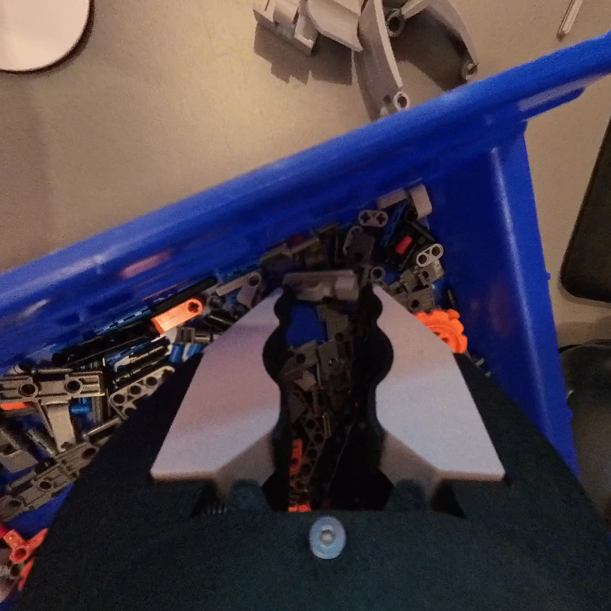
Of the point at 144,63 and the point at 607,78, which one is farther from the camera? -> The point at 607,78.
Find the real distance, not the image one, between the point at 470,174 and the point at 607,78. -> Around 13cm.
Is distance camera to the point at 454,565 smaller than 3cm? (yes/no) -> No.
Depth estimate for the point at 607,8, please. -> Around 15cm.
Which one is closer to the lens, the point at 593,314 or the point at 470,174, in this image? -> The point at 470,174.
